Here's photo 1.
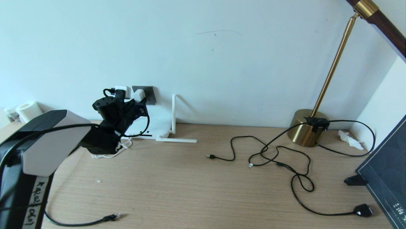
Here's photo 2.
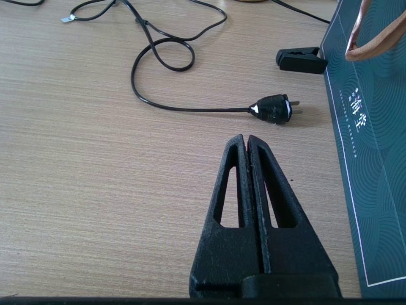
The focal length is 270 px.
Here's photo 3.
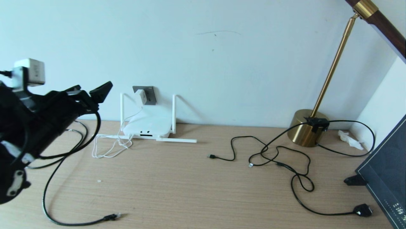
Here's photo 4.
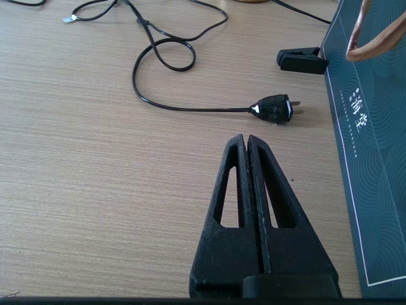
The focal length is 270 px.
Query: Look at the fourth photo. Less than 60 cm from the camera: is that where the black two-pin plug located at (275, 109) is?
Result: yes
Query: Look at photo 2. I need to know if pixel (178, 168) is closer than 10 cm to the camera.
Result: no
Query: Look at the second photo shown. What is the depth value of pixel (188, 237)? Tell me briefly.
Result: Looks like 20.1 cm.
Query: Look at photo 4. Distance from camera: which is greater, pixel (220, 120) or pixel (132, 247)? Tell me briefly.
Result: Pixel (220, 120) is more distant.
